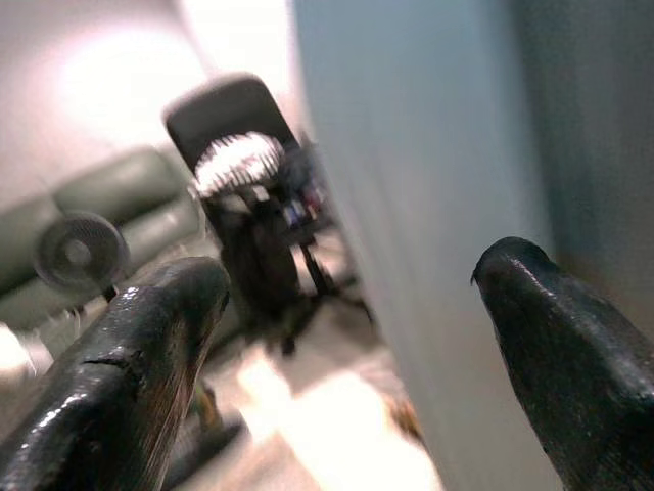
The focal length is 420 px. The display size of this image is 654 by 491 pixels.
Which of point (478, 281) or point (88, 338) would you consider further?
point (478, 281)

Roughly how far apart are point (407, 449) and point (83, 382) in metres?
0.97

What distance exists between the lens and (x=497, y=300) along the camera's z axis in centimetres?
8.8

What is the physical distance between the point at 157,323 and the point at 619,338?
0.07m

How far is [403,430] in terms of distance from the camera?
92.7 centimetres

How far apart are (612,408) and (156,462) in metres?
0.07

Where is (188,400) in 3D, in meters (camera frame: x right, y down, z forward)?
(-0.027, 0.032, 0.081)

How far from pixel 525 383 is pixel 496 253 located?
0.03 meters

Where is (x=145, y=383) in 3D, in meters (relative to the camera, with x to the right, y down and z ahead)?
(-0.027, 0.022, 0.062)

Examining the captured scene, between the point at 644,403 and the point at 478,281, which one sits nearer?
the point at 644,403

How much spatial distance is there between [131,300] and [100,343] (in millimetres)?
11

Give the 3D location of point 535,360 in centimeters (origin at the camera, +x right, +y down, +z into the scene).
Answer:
(3.9, 2.2, 7.5)

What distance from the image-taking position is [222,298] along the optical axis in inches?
3.87

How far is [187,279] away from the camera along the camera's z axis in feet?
0.28

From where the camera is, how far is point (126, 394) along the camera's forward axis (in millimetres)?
58

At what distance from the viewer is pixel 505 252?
8.8 centimetres

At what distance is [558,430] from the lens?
70 millimetres

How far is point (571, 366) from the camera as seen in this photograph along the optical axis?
0.07 metres

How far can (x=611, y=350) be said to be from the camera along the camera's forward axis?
0.06 meters
